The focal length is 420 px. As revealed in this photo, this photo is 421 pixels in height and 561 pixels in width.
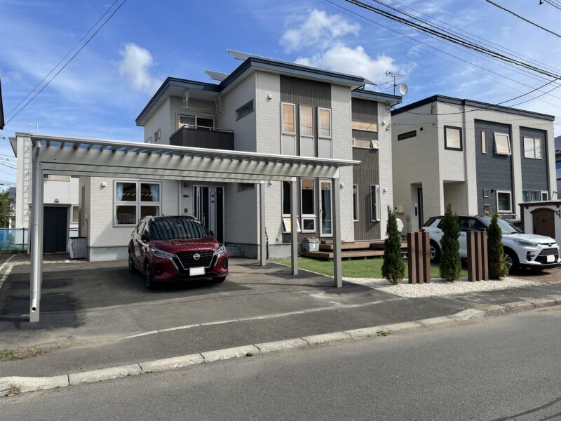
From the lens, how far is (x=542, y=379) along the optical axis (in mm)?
4480

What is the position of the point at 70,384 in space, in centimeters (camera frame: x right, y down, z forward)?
(-226, 187, 452)

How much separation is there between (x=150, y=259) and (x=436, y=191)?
15.7 metres

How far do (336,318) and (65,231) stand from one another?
1887cm

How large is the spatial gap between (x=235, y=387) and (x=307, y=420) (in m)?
1.05

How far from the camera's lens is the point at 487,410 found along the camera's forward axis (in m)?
3.74

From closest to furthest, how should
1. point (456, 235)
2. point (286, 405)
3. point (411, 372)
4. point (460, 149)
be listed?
1. point (286, 405)
2. point (411, 372)
3. point (456, 235)
4. point (460, 149)

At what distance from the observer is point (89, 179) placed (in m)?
16.2

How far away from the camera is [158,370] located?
194 inches

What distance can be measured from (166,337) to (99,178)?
11207mm

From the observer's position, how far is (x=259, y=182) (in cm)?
1302

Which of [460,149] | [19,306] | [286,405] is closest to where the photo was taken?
[286,405]

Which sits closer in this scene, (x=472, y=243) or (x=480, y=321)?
(x=480, y=321)

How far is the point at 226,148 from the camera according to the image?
56.4ft

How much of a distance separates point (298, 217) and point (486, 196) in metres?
12.0

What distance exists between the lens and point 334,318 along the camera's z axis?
7258 millimetres

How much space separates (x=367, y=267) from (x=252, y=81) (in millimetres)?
8167

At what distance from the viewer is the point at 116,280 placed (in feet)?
36.9

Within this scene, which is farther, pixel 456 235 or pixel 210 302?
pixel 456 235

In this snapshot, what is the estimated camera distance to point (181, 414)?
3742 millimetres

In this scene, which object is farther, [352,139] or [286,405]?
[352,139]

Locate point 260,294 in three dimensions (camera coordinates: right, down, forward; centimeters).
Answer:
(-44, 184, 922)

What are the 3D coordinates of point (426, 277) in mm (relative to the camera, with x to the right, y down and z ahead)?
(3598, 1648, 10344)
